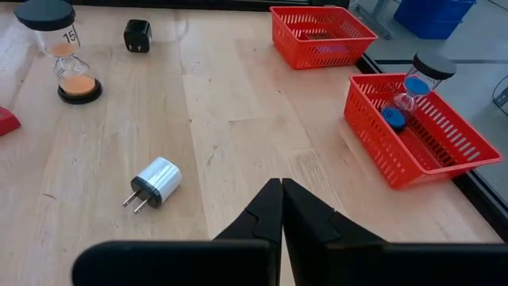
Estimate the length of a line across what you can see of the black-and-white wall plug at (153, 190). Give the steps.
Actual size ≈ 3.2 cm
Opposite edges: (138, 174), (164, 201)
Size in the image = sqrt((164 - 138)^2 + (201 - 174)^2) = 37 px
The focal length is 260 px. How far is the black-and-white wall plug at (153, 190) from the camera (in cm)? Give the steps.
Depth = focal length * actual size / size in the image = 260 * 3.2 / 37 = 22.5 cm
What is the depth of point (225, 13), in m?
0.507
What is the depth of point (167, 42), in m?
0.412
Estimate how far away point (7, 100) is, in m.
0.288
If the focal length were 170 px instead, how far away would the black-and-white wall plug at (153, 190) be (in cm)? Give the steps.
Depth = focal length * actual size / size in the image = 170 * 3.2 / 37 = 14.7 cm
